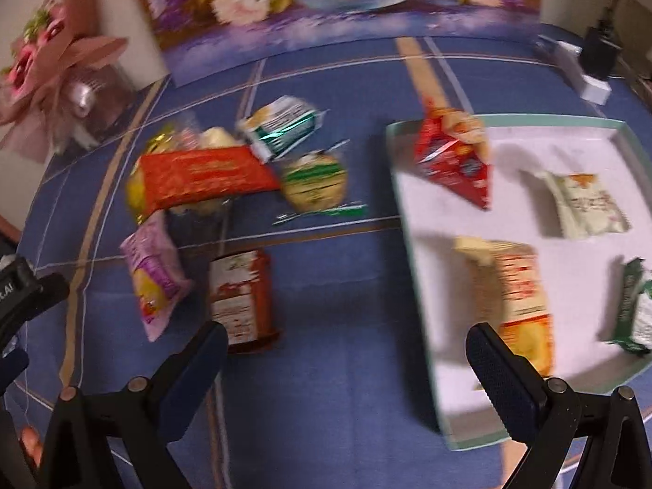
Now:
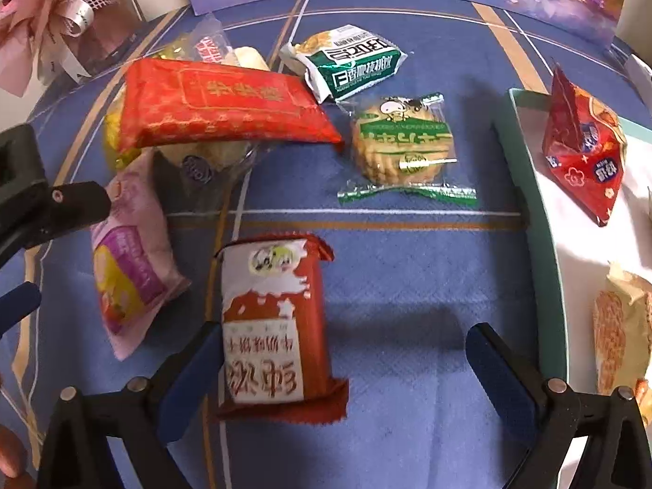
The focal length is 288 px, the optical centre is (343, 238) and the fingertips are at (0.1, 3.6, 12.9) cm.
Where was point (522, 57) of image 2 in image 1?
[431, 82]
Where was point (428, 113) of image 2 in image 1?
[330, 158]
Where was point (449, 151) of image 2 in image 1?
[342, 183]
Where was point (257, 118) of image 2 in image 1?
[221, 184]
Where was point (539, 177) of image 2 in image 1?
[415, 185]
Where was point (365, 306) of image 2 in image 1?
[296, 288]
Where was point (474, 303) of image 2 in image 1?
[369, 280]
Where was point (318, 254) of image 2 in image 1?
[263, 258]
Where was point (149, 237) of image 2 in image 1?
[167, 261]
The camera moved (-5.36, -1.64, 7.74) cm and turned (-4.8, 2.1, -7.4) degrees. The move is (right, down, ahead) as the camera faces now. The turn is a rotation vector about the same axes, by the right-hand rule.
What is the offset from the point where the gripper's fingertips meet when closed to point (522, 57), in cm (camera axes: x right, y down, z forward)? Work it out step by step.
Match in image 1: (431, 82)
Lens distortion: too large to triangulate
Depth: about 18.7 cm
Right of the camera: about 16.4 cm
Down from the camera: about -16.6 cm
Offset = (right, down, depth) - fingertips = (16.4, -16.6, 18.7) - (0.1, 3.6, 12.9) = (16.3, -20.2, 5.8) cm
Between the fingers? no
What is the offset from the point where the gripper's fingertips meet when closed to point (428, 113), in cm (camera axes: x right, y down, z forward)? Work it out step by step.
Match in image 1: (330, 158)
Lens distortion: too large to triangulate
Depth: about 13.8 cm
Right of the camera: about 4.5 cm
Down from the camera: about -6.7 cm
Offset = (right, down, depth) - fingertips = (4.5, -6.7, 13.8) - (0.1, 3.6, 12.9) = (4.4, -10.3, 0.9) cm
Between the fingers? no
